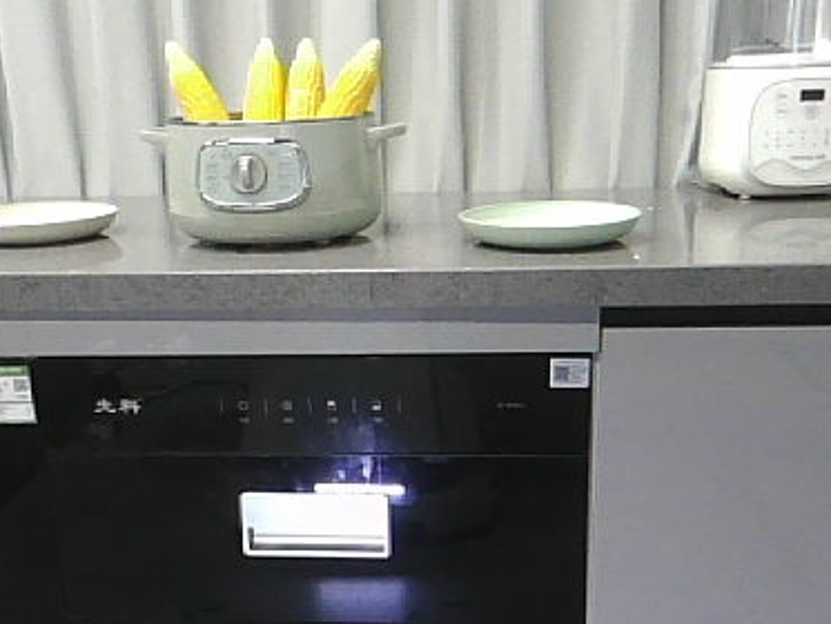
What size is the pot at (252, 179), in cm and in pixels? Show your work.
Actual size ≈ 25.5 cm
Endpoints: (164, 182), (383, 177)
Size in pixels = √((383 − 164)² + (182 − 177)²) = 219 px
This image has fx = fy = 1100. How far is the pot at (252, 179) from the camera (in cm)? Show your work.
Depth = focal length × actual size / size in pixels = 1100 × 25.5 / 219 = 128.1 cm
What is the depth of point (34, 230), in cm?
130.5
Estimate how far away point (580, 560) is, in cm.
120.3
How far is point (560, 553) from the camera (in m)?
1.202
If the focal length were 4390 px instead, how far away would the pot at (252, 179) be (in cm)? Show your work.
Depth = focal length × actual size / size in pixels = 4390 × 25.5 / 219 = 511.2 cm
